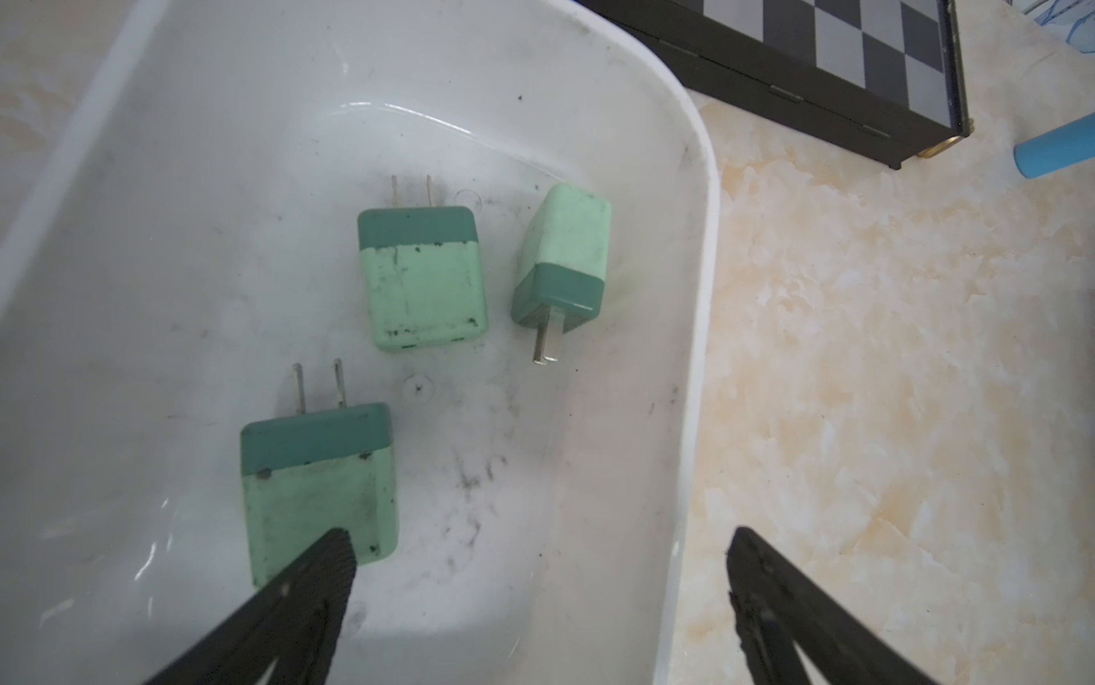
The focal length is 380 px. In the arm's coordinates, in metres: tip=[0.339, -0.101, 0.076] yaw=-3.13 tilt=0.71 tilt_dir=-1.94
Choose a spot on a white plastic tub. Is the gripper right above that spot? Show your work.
White plastic tub: pixel (180, 274)
Going straight down, the gripper lands at: (497, 499)
Offset right in the image ≈ -0.102 m
Offset up in the image ≈ 0.071 m
Image right, in the arm's axes = (cos(yaw), sin(yaw)) = (cos(-3.13), sin(-3.13)) = (-1.000, -0.012)
Image up, in the arm's axes = (-sin(yaw), cos(yaw)) = (0.012, -1.000)
Move = offset right × image right + offset up × image up = -0.102 × (-1.000, -0.012) + 0.071 × (0.012, -1.000) = (0.103, -0.070) m
Goal = tip + move = (0.339, -0.101) + (0.103, -0.070) = (0.442, -0.171) m
Length of the move = √(0.103² + (-0.070)²) = 0.125 m
Lined up (within 0.02 m)? 0.125 ≥ 0.02, so no
